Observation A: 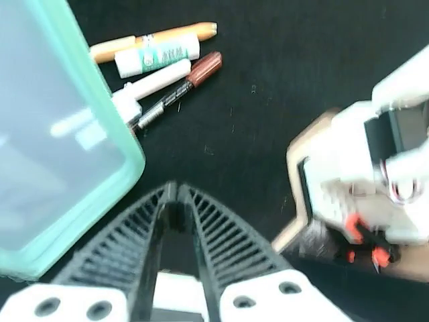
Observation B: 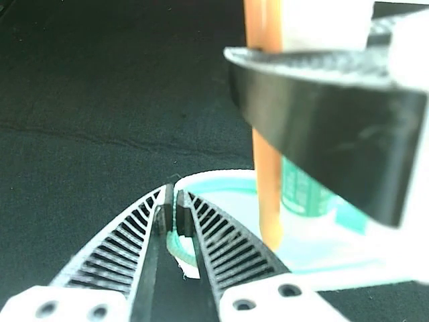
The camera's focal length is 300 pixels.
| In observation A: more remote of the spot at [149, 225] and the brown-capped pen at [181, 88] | The brown-capped pen at [181, 88]. |
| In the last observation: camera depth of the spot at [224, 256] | 4 inches. |
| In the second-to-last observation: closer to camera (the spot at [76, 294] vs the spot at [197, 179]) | The spot at [76, 294]. |
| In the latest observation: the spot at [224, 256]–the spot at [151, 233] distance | 1 inch. |
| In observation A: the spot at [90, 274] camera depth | 3 inches. |
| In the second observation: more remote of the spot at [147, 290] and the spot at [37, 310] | The spot at [147, 290]. |
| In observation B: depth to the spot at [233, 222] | 4 inches. |
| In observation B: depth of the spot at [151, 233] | 4 inches. |
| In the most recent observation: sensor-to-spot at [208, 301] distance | 3 inches. |
